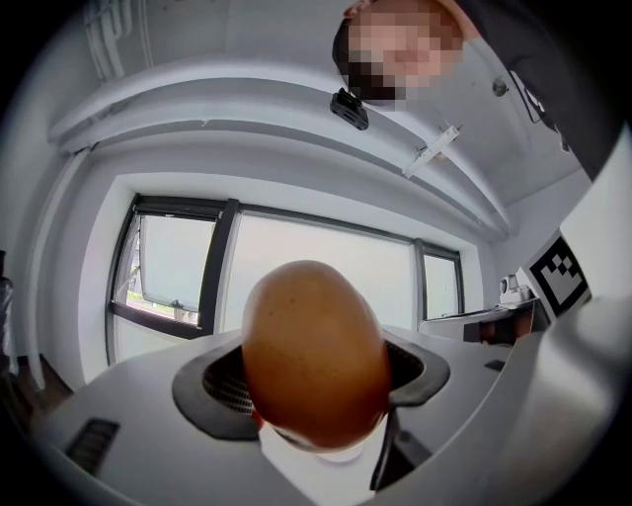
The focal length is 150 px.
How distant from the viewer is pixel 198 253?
87.6 cm

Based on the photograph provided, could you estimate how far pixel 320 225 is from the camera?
3.591 ft

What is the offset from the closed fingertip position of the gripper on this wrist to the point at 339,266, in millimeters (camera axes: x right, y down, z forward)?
(163, 42, 979)

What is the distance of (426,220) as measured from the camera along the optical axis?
101.0 centimetres

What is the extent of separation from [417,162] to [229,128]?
108.0 centimetres

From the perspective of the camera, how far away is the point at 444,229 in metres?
1.08

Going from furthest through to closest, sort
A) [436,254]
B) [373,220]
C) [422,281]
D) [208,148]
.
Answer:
1. [436,254]
2. [422,281]
3. [373,220]
4. [208,148]

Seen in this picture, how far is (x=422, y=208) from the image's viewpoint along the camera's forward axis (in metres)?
1.03

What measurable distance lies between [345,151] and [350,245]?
0.67m

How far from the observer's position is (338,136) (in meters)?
0.63

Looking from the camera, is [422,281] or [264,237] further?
[422,281]

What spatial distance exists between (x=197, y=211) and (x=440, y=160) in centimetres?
165.4

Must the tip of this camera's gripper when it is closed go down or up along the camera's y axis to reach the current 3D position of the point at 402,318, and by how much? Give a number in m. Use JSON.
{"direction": "down", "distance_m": 0.524}

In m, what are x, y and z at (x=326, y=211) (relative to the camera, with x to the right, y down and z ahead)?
(0.071, -0.285, 1.000)

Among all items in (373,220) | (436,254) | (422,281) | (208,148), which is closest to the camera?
(208,148)

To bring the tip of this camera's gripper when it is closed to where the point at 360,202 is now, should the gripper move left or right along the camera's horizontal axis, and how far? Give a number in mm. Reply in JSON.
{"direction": "right", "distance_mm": 262}

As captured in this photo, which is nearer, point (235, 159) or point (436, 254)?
point (235, 159)

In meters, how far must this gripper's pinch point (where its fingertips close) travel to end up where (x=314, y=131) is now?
0.82

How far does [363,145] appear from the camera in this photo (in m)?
0.67

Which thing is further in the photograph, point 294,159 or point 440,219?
point 440,219

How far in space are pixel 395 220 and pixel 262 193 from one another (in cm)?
93.8

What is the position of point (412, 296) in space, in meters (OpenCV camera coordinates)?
(0.903, 0.410, 1.231)

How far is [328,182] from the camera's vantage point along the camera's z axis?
81.4 cm

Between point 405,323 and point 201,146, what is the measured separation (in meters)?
2.01

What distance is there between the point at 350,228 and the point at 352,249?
0.537 ft

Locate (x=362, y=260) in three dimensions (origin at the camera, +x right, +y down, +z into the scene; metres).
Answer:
(0.375, 0.056, 1.160)

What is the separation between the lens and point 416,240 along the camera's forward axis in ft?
4.23
